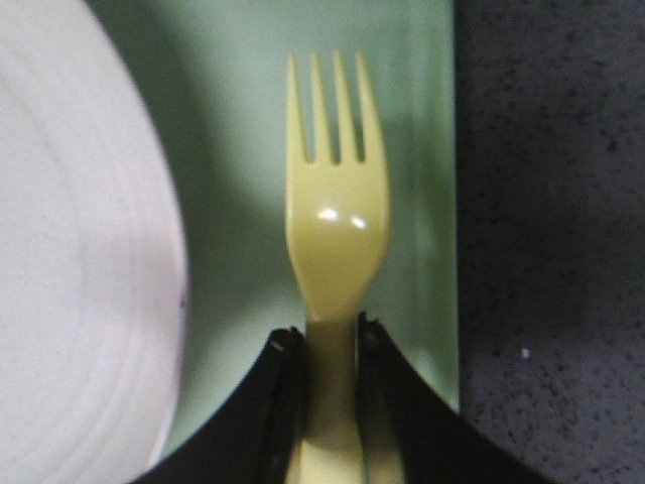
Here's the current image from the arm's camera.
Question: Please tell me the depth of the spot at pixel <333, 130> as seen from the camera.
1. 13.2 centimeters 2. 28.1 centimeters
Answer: 1.

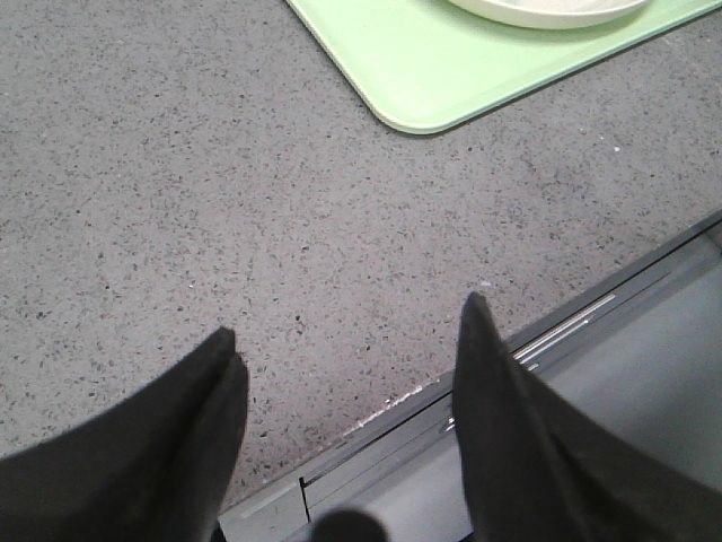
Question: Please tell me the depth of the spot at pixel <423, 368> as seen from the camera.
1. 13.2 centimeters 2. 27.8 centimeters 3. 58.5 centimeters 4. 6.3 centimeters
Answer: 2.

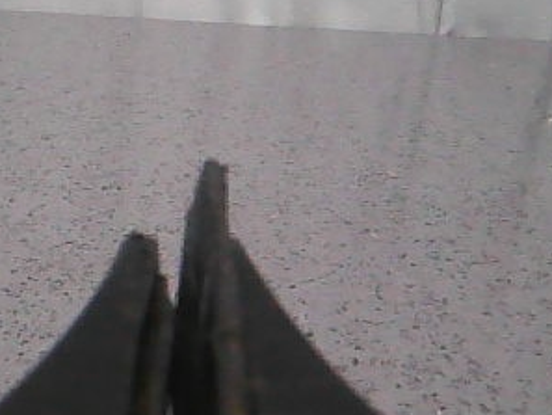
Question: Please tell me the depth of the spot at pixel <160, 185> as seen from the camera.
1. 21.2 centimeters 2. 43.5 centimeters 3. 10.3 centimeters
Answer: 2.

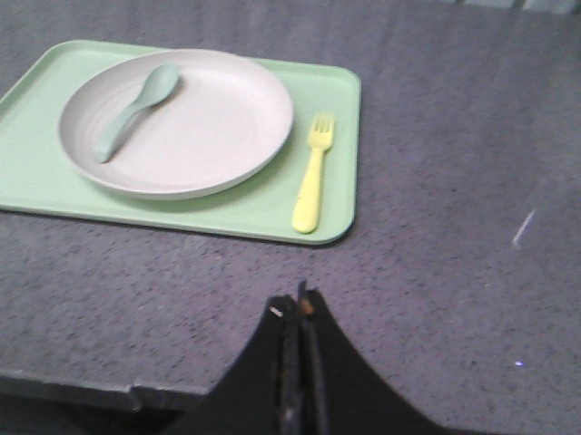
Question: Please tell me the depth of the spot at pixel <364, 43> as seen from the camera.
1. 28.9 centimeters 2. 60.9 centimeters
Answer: 2.

